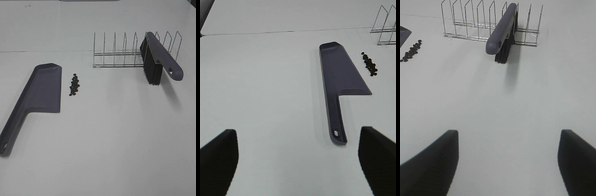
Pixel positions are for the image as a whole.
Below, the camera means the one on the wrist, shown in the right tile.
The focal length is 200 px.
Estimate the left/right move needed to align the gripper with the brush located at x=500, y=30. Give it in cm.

Left by 1.0 centimetres.

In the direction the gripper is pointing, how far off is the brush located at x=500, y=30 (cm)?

About 38.1 centimetres.

